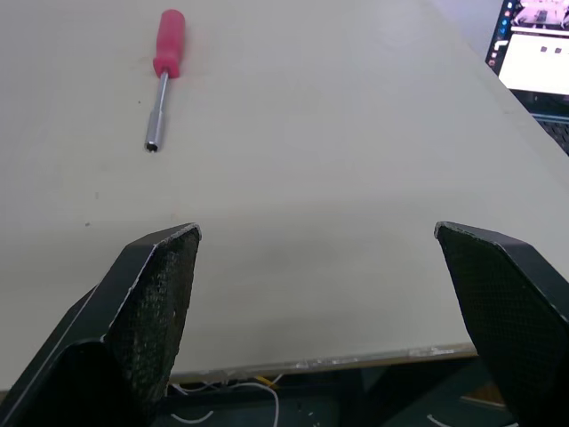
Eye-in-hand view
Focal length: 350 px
camera-nearest of the screen at (538, 45) and the pink screwdriver at (164, 62)	pink screwdriver
farther from lens, the point at (128, 291) or the point at (496, 92)	point at (496, 92)
range the screen at (538, 45) to the pink screwdriver at (164, 62) (metres)	0.73
estimated depth of the point at (168, 256) (metres)	0.08
the point at (469, 296) camera distance (metres)	0.08
